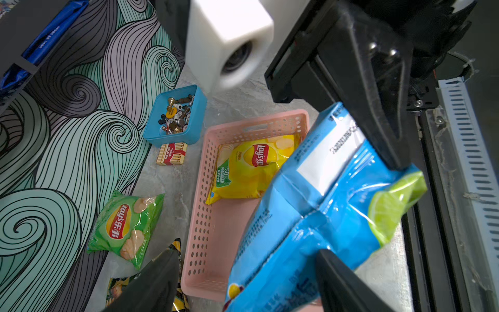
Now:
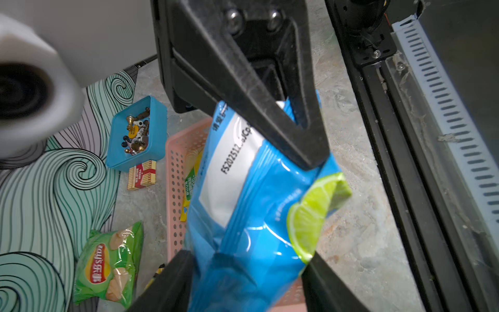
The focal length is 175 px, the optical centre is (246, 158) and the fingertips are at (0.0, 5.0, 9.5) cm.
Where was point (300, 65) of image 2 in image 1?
[401, 93]
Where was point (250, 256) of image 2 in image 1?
[340, 223]
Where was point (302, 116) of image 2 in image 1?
[396, 130]
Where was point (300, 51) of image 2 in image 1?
[403, 83]
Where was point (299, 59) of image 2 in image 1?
[400, 89]
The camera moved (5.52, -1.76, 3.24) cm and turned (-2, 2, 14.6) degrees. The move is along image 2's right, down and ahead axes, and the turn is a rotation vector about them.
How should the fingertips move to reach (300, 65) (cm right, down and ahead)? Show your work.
In image 1: (401, 93)
Lens distortion: small
With the camera's turn undone = (401, 93) rotated by (2, -2, -14.6) degrees = (371, 52)
Parallax in x = 371 - 300 = 71 px
Pixels from centre = 371 - 246 = 125 px
Depth = (focal length × move right - pixels from centre × move ahead) / parallax = (175 × 5.52 - 125 × 3.24) / 71 = (966 - 405) / 71 = 561 / 71 = 7.9 cm
Right of the camera ≈ 2.5 cm
Down from the camera ≈ -4.0 cm
From the fingertips = (right, down, depth) - fingertips = (2.5, -4.0, 7.9) - (0.0, 5.0, 9.5) = (2.5, -9.0, -1.6) cm
If I closed now, would that point be between the fingertips? no
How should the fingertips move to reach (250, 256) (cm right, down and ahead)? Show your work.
In image 1: (340, 223)
Lens distortion: small
With the camera's turn undone = (340, 223) rotated by (2, -2, -14.6) degrees = (344, 191)
Parallax in x = 344 - 250 = 94 px
Pixels from centre = 344 - 246 = 98 px
Depth = (focal length × move right - pixels from centre × move ahead) / parallax = (175 × 5.52 - 98 × 3.24) / 94 = (966 - 317.52) / 94 = 648.48 / 94 = 6.9 cm
Right of the camera ≈ 0.2 cm
Down from the camera ≈ 3.6 cm
From the fingertips = (right, down, depth) - fingertips = (0.2, 3.6, 6.9) - (0.0, 5.0, 9.5) = (0.2, -1.4, -2.6) cm
If I closed now, would that point be between the fingertips? no
